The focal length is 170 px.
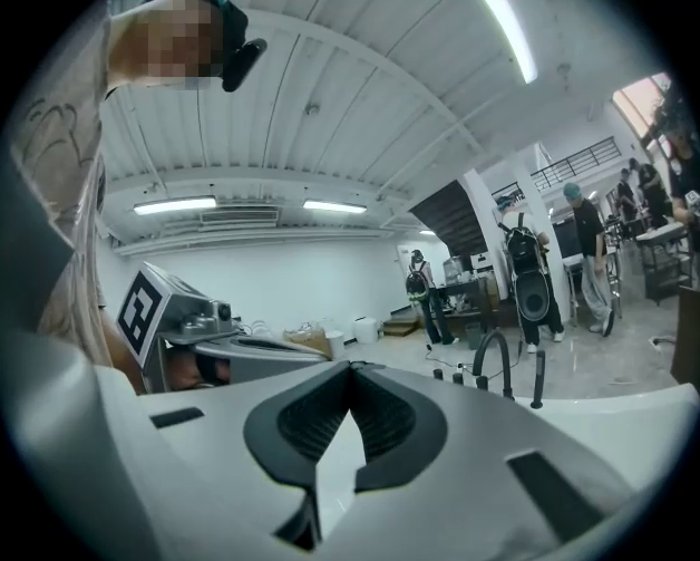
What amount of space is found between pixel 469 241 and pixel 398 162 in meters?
2.992

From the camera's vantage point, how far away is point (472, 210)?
3.116 metres

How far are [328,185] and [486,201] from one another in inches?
132.25

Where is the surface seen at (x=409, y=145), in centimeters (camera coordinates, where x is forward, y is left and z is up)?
(190.9, -84.4, 189.7)

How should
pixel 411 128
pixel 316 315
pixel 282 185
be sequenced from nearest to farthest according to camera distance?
1. pixel 411 128
2. pixel 282 185
3. pixel 316 315

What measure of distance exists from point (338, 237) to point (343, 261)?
0.612 metres

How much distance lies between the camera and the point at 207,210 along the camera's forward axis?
196.9 centimetres

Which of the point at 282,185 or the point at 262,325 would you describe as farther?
the point at 262,325

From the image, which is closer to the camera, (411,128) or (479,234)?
(411,128)

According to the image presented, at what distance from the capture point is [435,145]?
1923mm

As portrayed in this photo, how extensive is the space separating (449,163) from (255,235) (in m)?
3.657

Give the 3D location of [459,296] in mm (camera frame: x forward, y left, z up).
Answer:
(2750, -2003, -290)

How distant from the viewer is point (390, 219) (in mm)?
3676

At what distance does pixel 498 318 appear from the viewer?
210.5cm

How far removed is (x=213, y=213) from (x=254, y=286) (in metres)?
1.504

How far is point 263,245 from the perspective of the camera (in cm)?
320.1

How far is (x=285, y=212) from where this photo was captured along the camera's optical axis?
9.789 ft

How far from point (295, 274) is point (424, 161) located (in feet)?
10.505

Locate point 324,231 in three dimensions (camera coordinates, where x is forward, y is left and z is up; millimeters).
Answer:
(3420, 526, 1031)

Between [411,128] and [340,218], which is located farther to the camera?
[340,218]

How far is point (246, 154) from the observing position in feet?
4.906

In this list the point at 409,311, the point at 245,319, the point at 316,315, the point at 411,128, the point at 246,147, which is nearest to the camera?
the point at 246,147

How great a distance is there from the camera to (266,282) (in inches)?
123.15
